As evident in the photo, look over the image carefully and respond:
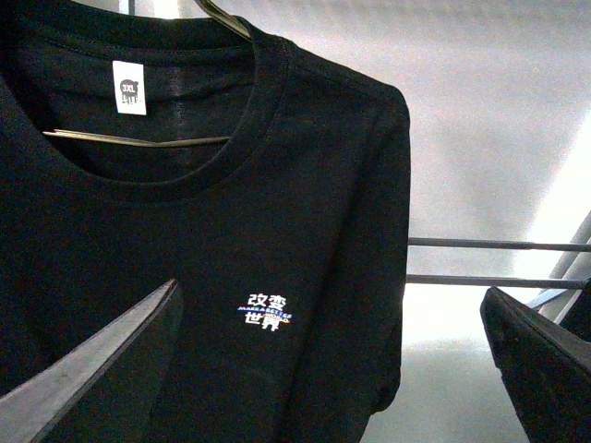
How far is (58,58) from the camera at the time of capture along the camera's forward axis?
237mm

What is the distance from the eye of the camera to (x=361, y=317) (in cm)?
33.7

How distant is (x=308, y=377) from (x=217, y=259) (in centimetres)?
17.0

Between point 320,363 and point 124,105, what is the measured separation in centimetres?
28.5

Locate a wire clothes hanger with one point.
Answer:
(138,140)

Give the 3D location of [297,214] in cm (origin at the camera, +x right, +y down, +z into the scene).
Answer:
(0.2, -0.9, 28.5)

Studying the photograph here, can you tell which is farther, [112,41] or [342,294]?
[342,294]

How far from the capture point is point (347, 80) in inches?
9.44

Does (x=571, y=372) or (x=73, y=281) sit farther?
(x=73, y=281)

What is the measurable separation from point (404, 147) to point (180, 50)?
0.549ft

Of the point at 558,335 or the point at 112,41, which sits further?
the point at 112,41

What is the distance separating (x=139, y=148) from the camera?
0.257 meters

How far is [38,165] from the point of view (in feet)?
0.788

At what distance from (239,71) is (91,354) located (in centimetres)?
22.0

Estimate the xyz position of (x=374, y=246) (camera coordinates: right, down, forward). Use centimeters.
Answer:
(6.5, 1.7, 30.4)

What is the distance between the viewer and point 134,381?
7.7cm

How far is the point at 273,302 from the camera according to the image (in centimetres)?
33.2

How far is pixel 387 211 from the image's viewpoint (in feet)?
0.946
